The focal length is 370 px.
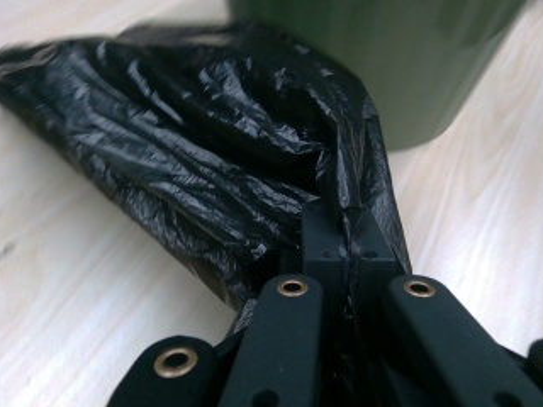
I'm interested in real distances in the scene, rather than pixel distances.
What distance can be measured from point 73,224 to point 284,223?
5.39 inches

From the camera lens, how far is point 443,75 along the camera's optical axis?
18.0 centimetres

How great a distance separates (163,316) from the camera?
16.9 cm

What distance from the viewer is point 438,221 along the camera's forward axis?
0.636ft

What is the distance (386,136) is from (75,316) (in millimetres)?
182

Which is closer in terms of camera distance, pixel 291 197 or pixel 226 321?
pixel 291 197

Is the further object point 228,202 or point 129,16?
point 129,16

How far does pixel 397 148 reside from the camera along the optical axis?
0.223 metres

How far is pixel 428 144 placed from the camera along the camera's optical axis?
228 millimetres

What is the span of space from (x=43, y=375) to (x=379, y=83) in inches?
7.71

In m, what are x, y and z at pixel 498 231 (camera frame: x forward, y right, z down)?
(0.189, 0.122, 0.015)

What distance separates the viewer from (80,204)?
8.12 inches

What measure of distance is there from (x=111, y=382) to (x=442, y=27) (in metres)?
0.203

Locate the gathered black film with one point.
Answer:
(187, 144)

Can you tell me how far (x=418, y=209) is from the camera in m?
0.199

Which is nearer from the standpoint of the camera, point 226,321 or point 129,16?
point 226,321

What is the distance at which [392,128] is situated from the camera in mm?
205

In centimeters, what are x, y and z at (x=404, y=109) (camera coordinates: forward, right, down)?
(19.3, 7.2, -5.1)
